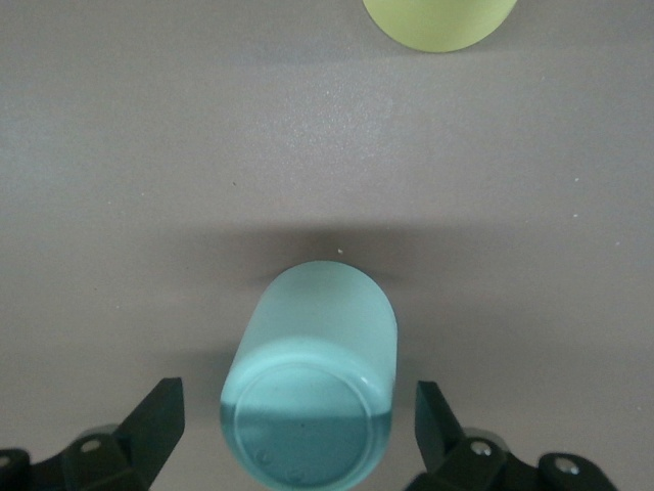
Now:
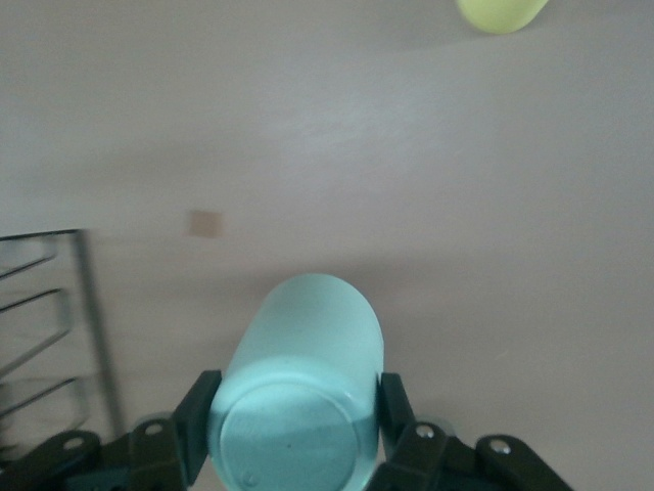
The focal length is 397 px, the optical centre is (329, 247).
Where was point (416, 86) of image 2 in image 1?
[277, 129]
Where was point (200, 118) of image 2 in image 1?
out of view
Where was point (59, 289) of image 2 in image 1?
out of view
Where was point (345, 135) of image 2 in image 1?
[153, 201]
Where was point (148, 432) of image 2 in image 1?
on the gripper
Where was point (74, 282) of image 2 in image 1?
out of view
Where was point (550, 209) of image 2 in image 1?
[492, 364]
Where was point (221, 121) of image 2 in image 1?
out of view
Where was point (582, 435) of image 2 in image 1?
out of view
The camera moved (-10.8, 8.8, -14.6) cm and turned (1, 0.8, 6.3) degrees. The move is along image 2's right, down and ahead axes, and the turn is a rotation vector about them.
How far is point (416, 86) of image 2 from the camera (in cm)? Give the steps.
Match in image 1: (277, 129)
Lens distortion: small
Corrected for the turn = (277, 129) rotated by (-1, -0.8, -6.3) degrees = (259, 143)
Shift in x = 259 - 416 = -157 px
Pixels from centre = 259 - 329 = -70 px
Depth = (focal length × move right - pixels from centre × move ahead) / shift = (397 × (-10.8) - (-70) × (-14.6)) / (-157) = (-4287.6 - 1022) / (-157) = -5309.6 / (-157) = 33.8 cm
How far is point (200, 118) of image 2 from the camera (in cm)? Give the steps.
Match in image 1: out of view, so can't triangulate
Depth ≈ 34.7 cm
